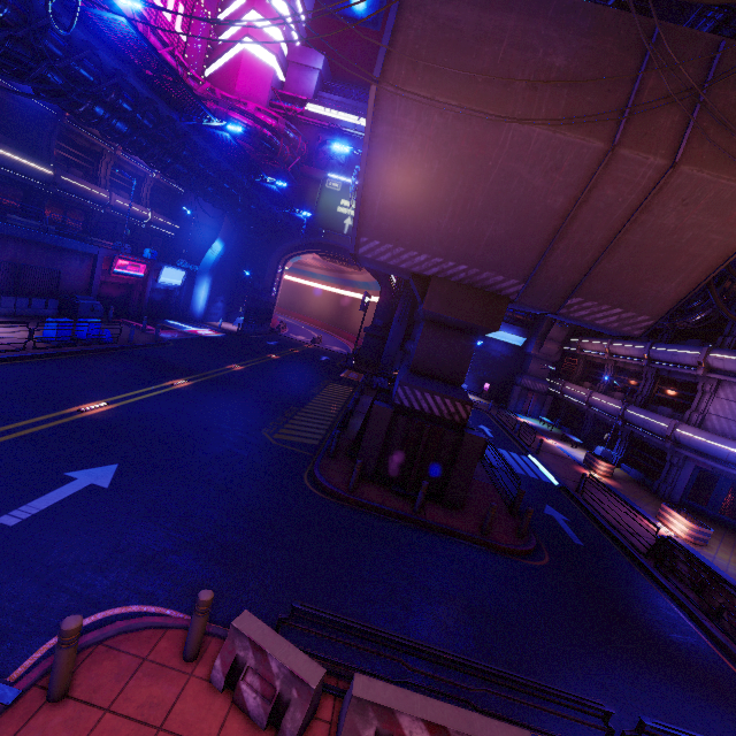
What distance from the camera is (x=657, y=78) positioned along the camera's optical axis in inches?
326

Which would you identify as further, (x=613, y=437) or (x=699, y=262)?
(x=613, y=437)

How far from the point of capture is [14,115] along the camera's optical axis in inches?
912

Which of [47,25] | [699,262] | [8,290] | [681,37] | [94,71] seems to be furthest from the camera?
[8,290]

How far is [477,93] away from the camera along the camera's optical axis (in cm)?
860

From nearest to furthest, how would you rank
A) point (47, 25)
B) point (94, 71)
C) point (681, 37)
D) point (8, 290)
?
point (681, 37) < point (47, 25) < point (94, 71) < point (8, 290)

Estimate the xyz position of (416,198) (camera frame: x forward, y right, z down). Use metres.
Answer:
(10.60, 1.41, -4.89)

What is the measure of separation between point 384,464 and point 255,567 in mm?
6071

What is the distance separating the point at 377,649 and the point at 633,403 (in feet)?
92.8

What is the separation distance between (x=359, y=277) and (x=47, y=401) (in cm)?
5122

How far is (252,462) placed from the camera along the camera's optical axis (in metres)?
12.2

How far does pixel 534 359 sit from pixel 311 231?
27.7 metres

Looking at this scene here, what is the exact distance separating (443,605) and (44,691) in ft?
22.9

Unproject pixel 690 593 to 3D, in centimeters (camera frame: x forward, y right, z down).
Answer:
(1180, 1035, 725)

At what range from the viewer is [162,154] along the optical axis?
21312 millimetres

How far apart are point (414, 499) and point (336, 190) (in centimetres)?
3592

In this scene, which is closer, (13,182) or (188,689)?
(188,689)

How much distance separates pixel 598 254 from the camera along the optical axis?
1050 centimetres

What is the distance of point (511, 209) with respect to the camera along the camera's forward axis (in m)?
10.2

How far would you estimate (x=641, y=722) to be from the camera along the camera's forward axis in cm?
526

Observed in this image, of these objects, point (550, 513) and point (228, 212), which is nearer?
point (550, 513)

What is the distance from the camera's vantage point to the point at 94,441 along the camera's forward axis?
10727 mm

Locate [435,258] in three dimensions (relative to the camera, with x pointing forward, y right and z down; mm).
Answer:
(11953, 2185, -3567)
